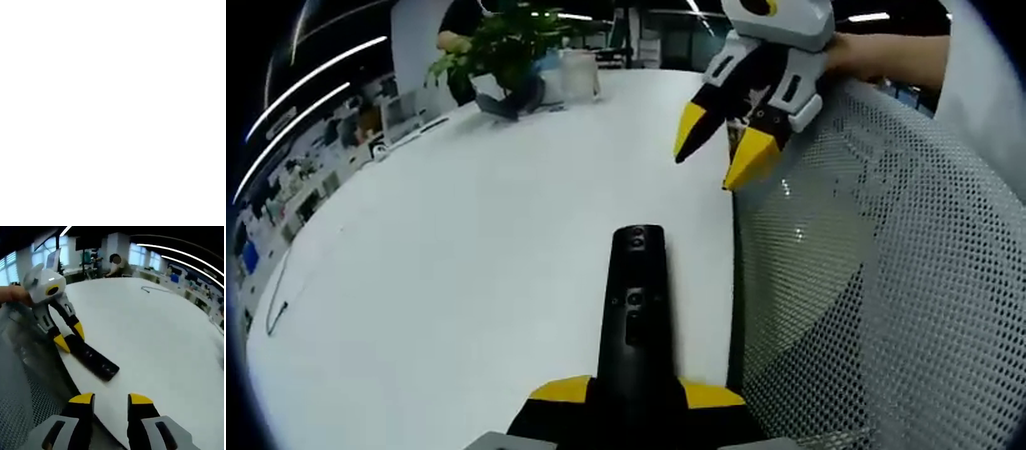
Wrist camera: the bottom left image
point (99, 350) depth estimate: 9 inches
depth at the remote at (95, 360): 7 inches
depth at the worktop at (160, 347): 10 inches
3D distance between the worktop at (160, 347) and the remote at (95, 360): 7 inches
